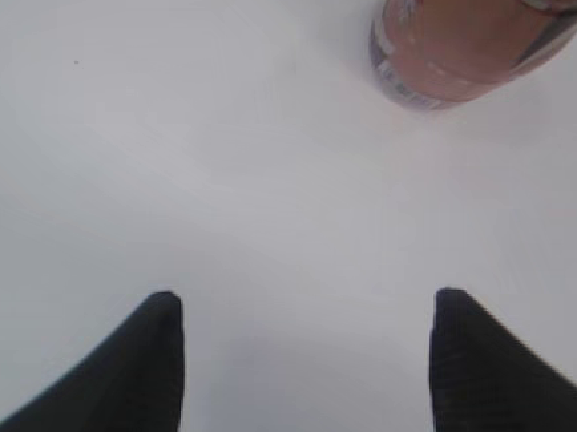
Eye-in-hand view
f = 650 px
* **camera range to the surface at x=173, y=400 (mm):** 113
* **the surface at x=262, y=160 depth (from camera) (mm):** 271
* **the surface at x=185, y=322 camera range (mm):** 266
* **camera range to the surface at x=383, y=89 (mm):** 278
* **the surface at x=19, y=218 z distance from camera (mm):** 258
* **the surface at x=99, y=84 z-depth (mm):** 262
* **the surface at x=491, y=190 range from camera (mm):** 285
